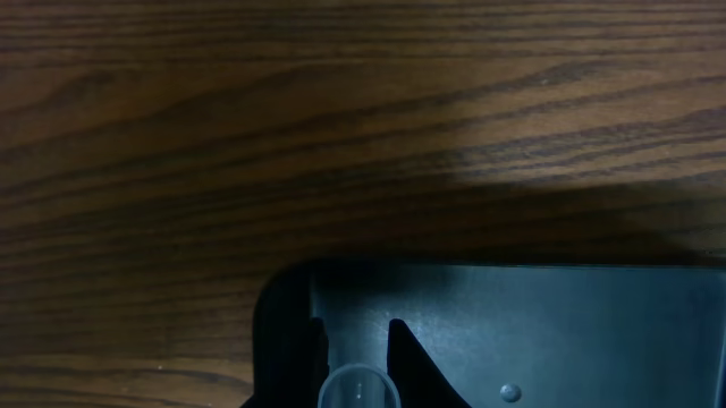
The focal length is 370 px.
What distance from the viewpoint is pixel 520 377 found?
147 millimetres

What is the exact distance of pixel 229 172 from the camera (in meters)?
0.15

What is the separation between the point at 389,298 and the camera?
0.487 ft

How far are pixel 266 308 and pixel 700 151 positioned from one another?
0.18 m

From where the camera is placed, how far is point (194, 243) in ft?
0.50

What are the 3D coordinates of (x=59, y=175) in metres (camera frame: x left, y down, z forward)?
(0.126, -0.013, 0.154)

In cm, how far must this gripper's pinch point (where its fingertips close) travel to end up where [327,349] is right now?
5.9

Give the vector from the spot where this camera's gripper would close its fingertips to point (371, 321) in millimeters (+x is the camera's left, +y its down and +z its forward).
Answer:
(-6, 12, 53)

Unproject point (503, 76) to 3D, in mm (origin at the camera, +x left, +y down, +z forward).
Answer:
(-57, -50, 143)

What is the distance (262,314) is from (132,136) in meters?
0.09

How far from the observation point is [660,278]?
0.461 feet

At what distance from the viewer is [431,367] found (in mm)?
71

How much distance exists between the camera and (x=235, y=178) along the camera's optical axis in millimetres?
151

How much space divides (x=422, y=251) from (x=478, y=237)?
0.02m

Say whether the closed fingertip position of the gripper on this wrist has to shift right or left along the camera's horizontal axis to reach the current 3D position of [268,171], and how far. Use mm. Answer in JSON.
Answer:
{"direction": "left", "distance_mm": 36}

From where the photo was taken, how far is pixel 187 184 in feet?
0.50

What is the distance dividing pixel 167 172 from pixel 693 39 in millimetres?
213

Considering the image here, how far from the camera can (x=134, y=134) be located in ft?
0.50

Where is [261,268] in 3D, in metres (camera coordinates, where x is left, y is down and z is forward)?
(0.040, 0.026, 0.153)

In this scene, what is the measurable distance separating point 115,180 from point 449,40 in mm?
149

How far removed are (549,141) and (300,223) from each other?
104 mm

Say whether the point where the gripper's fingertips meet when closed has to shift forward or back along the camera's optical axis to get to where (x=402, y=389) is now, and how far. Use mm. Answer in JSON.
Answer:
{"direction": "back", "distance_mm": 21}
